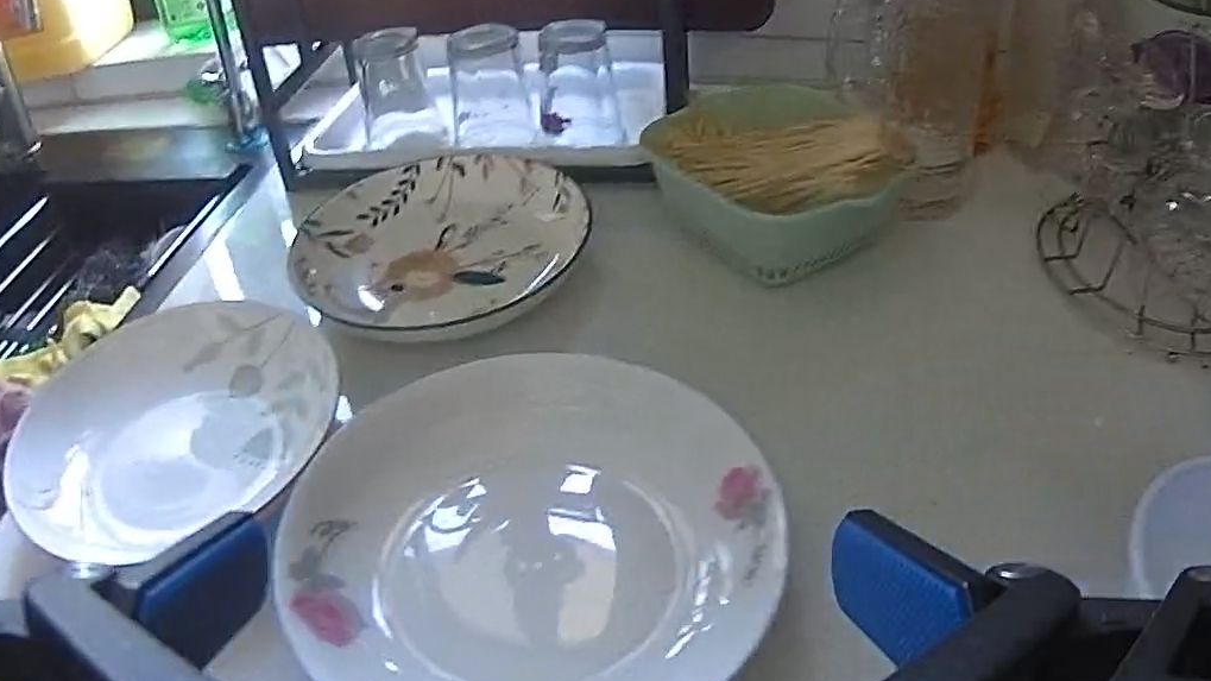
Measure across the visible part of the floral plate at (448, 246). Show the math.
Physical size ≈ 18.2 cm
Opposite edges: (293, 283), (589, 214)
Size in the image = √((589 − 293)² + (283 − 214)²) = 304 px
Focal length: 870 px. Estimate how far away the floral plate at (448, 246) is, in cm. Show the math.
Depth = focal length × physical size / size in the image = 870 × 18.2 / 304 = 52.1 cm
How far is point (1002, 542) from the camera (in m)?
0.333
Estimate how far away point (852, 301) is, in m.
0.472
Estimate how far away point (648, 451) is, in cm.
38.1
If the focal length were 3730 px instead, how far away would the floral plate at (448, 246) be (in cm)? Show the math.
Depth = focal length × physical size / size in the image = 3730 × 18.2 / 304 = 223.3 cm
